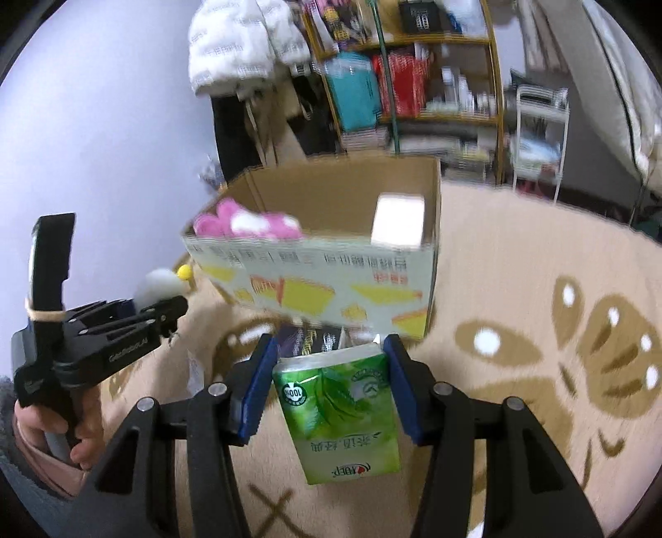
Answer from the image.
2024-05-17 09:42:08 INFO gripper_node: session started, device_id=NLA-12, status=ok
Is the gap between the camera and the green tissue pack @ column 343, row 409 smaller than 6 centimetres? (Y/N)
N
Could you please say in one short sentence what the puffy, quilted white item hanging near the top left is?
It looks like a white puffer jacket.
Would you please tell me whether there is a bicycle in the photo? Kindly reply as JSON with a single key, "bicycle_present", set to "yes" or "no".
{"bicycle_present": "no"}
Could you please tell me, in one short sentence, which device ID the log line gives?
The device ID in the log line is NLA-12.
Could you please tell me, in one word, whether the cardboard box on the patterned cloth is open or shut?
Open
